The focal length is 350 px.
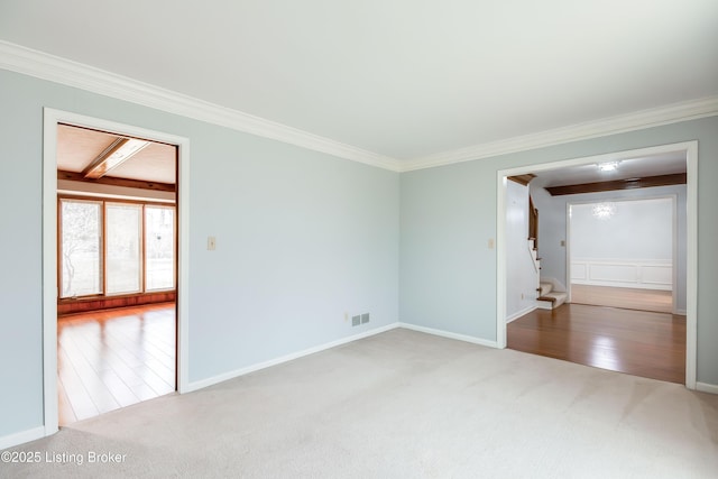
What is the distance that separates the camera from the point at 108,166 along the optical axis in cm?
558

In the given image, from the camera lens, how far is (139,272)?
7.36 m

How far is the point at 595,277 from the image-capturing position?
10.2 meters

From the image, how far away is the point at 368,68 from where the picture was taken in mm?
2441

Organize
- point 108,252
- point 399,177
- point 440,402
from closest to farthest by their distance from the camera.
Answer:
point 440,402
point 399,177
point 108,252

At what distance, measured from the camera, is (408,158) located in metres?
5.02

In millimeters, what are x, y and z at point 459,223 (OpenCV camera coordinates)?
(1324, -207, 4602)

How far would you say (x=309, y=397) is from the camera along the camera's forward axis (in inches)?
114

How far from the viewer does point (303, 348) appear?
3.97 m

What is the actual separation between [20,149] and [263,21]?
1801 mm

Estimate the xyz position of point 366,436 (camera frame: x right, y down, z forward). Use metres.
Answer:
(0.05, 1.31, 2.32)

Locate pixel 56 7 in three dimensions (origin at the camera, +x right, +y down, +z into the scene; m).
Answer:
(-1.55, -1.19, 1.79)

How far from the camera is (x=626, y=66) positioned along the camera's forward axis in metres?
2.39

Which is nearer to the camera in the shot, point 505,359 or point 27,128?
point 27,128

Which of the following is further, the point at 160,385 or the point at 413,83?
the point at 160,385

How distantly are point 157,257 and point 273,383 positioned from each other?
5827mm

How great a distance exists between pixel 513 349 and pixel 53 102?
16.1ft

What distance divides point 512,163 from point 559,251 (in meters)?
4.40

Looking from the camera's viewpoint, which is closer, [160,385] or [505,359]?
[160,385]

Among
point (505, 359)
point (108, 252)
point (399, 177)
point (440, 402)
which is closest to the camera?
point (440, 402)

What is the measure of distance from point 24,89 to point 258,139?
1.71 meters

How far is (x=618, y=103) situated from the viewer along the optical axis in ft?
9.93

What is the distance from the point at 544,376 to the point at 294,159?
338 centimetres
